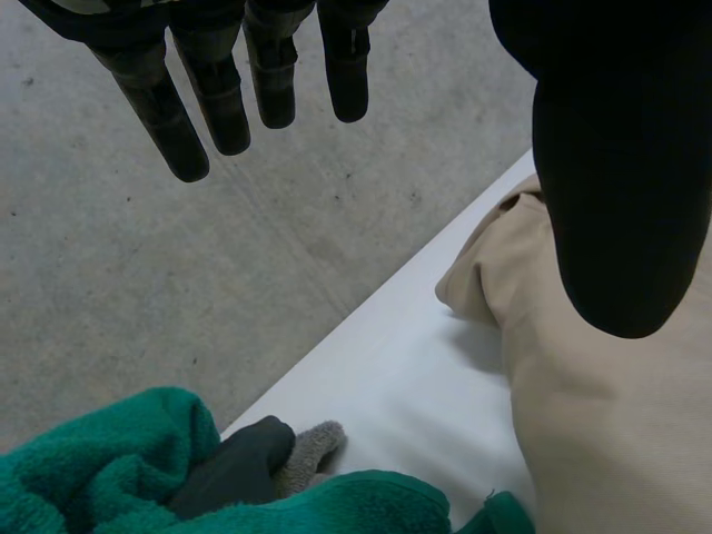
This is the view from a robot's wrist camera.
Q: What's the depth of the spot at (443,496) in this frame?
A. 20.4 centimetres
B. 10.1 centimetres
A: A.
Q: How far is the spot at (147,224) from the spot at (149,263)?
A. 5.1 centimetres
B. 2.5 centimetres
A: A.
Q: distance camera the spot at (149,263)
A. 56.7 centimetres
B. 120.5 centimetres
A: A.
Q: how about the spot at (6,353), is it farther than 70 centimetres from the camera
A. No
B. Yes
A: A.
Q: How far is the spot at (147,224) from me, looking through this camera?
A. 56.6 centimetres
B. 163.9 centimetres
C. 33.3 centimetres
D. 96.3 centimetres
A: A.
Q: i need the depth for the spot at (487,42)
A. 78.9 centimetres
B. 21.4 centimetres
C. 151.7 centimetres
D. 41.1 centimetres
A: A.
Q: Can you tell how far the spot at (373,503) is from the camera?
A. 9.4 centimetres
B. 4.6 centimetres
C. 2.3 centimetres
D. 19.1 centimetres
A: D.
